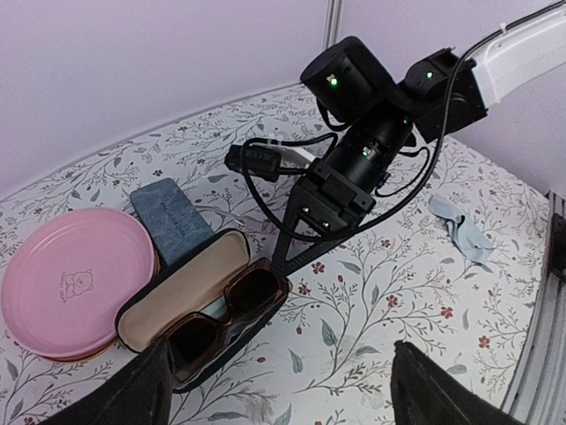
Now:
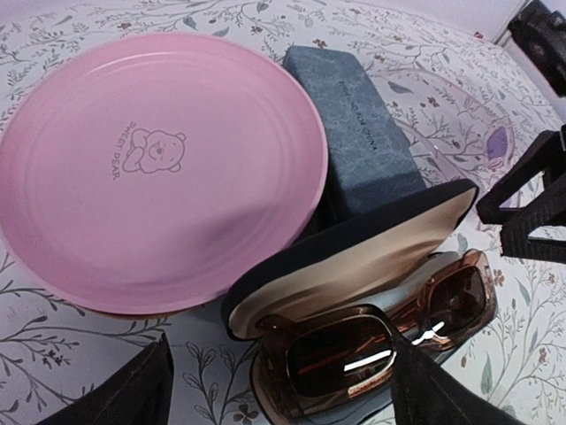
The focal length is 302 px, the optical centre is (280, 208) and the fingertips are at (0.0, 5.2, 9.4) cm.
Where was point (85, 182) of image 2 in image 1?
[51, 310]
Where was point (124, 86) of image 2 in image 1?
[52, 254]
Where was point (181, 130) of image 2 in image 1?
[88, 267]
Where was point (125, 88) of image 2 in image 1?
[53, 255]
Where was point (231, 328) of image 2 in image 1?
[129, 346]
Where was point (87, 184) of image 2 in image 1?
[52, 310]
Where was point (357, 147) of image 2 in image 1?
[173, 239]
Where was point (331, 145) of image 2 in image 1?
[158, 245]
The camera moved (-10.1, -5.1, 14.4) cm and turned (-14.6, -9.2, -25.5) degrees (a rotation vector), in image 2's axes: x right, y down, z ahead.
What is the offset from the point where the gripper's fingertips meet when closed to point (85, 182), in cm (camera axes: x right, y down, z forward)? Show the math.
Same point in image 1: (51, 310)
Lens distortion: large, but it has little effect on this depth
Without the rotation = (51, 310) rotated by (14.6, 9.2, 25.5) degrees = (118, 141)
Disparity in y = 141 - 182 = -41 px
Pixels from centre = 141 - 208 = -67 px
Depth = (focal length * move down - pixels from centre * move ahead) / disparity = (302 * (-5.1) - (-67) * 14.4) / (-41) = (-1540.2 - (-964.8)) / (-41) = -575.4 / (-41) = 14.0 cm
Right of the camera ~ -10.6 cm
Down from the camera ~ -1.4 cm
Offset = (right, down, depth) - fingertips = (-10.6, -1.4, 14.0) - (0.0, 5.2, 9.4) = (-10.6, -6.6, 4.6) cm
Between the fingers? no
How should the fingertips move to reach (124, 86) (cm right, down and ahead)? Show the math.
Same point in image 1: (52, 254)
Lens distortion: too large to triangulate
Estimated depth ~ 18.2 cm
Right of the camera ~ -11.0 cm
Down from the camera ~ -8.6 cm
Offset = (right, down, depth) - fingertips = (-11.0, -8.6, 18.2) - (0.0, 5.2, 9.4) = (-11.0, -13.8, 8.8) cm
Between the fingers? no
